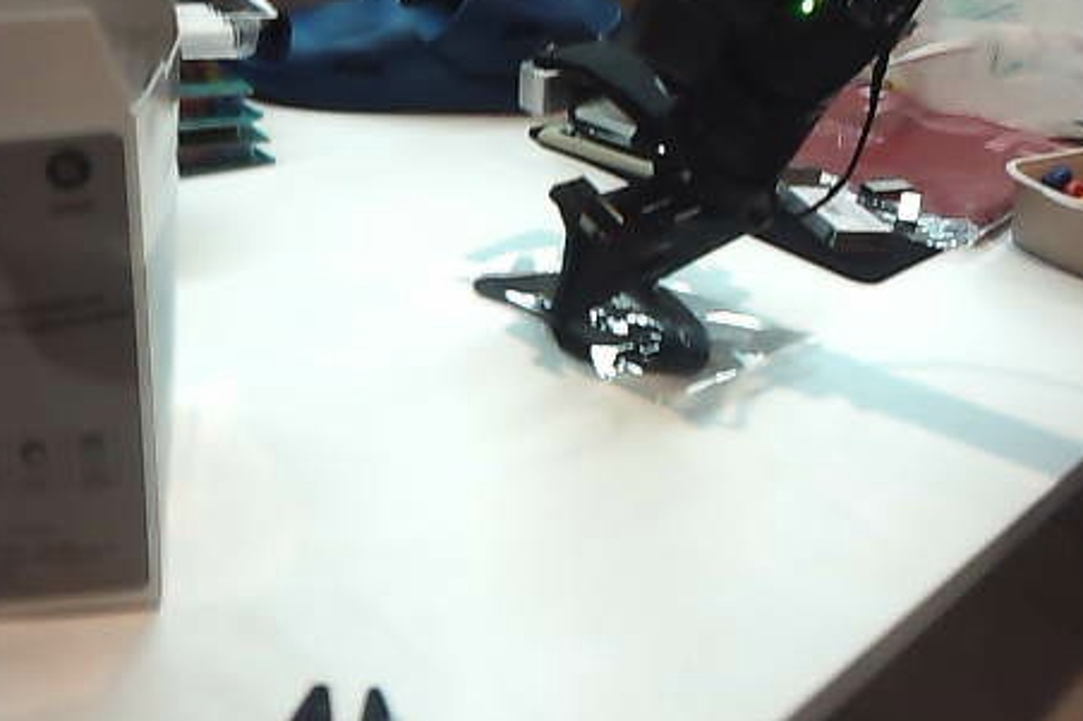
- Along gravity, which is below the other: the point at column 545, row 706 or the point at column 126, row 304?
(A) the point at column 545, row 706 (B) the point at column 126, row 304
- A
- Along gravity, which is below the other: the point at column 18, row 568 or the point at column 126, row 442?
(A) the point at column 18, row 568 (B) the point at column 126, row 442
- A
